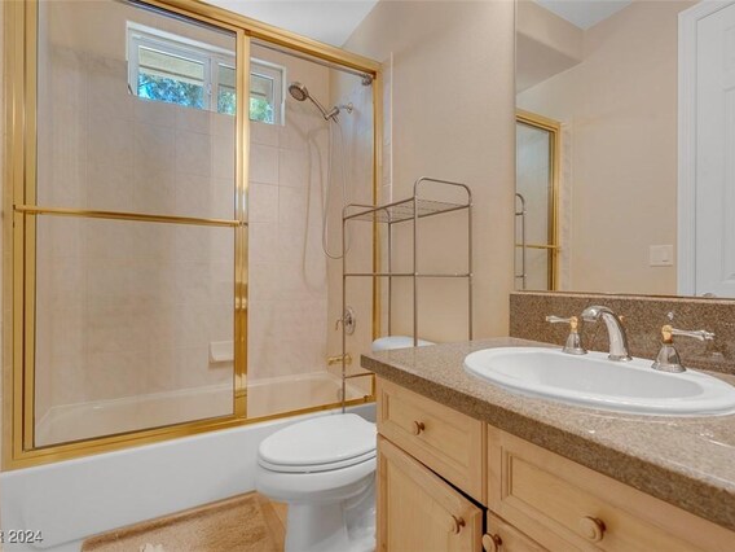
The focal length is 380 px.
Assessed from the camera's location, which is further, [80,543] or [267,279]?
[267,279]

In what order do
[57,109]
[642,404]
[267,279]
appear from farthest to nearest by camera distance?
1. [267,279]
2. [57,109]
3. [642,404]

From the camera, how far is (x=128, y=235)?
207cm

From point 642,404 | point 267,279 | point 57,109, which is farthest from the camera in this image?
point 267,279

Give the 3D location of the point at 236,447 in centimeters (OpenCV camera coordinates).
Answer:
(-58, 77, 174)

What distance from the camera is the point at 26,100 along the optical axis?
1.53 meters

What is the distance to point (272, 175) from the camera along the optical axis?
2505mm

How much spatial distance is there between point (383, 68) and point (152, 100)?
1285 millimetres

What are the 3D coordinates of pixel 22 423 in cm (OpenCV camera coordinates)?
(-128, 55, 149)

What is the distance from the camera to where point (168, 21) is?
1881mm

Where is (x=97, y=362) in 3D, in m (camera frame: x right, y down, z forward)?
(-1.41, 0.45, 2.07)

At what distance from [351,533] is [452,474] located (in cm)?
96

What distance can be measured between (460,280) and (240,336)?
3.81 feet

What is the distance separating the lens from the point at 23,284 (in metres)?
1.52

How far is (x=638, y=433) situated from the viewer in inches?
18.4

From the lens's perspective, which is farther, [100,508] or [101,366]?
[101,366]

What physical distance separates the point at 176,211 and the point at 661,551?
7.68 feet

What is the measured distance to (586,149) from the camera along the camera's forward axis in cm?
110

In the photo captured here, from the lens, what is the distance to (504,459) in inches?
23.8

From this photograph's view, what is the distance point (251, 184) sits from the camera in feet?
8.06

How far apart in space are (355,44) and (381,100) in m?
0.52

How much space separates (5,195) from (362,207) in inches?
59.5

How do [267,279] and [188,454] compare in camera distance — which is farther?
[267,279]
